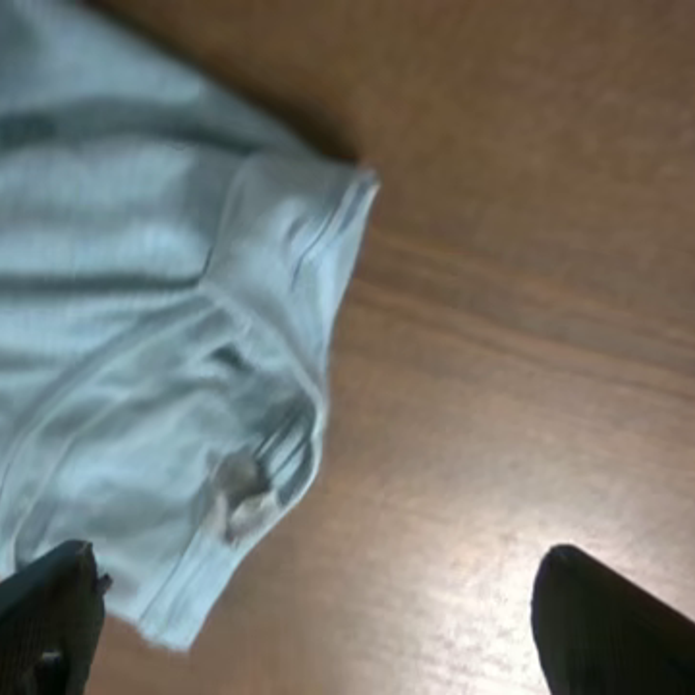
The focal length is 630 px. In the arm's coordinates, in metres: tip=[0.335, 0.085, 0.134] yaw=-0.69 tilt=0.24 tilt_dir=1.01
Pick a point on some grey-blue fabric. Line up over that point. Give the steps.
Grey-blue fabric: at (33, 242)
Where the gripper would land: (330, 371)
Offset right in the image: about -0.105 m
Offset up in the image: about 0.046 m
Image right, in the arm's axes = (cos(yaw), sin(yaw)) = (cos(-0.69), sin(-0.69)) = (0.771, -0.637)
Image up, in the arm's axes = (-sin(yaw), cos(yaw)) = (0.637, 0.771)
Move = offset right * image right + offset up * image up = -0.105 * (0.771, -0.637) + 0.046 * (0.637, 0.771) = (-0.052, 0.102) m
Target = tip + move = (0.335, 0.085) + (-0.052, 0.102) = (0.283, 0.187) m
Distance to move = sqrt((-0.052)^2 + 0.102^2) = 0.114 m
Already lined up (within 0.02 m)? 0.114 >= 0.02, so no
